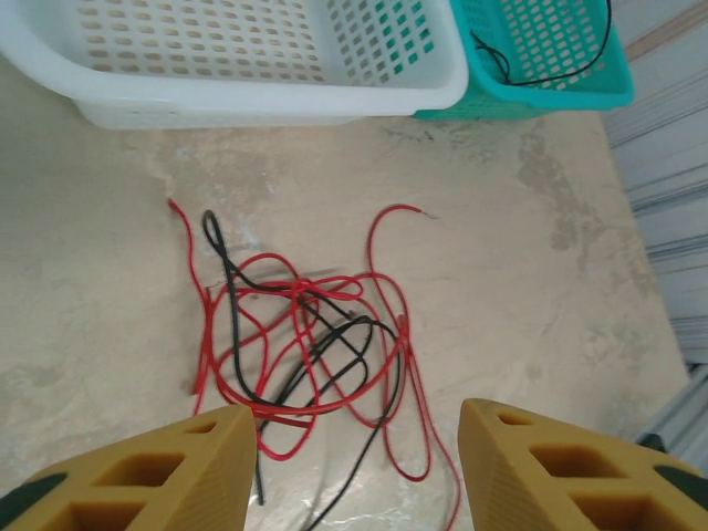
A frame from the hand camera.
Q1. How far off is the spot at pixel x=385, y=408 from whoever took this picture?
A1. 32.5 centimetres

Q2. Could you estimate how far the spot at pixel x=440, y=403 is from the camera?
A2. 35.7 centimetres

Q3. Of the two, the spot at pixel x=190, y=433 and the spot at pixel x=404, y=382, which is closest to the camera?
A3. the spot at pixel x=190, y=433

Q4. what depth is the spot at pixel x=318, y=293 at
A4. 31.1 centimetres

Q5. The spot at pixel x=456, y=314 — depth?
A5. 38.7 centimetres

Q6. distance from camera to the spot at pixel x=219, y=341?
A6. 27.4 centimetres

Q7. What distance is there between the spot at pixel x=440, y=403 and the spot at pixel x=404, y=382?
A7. 4.2 centimetres

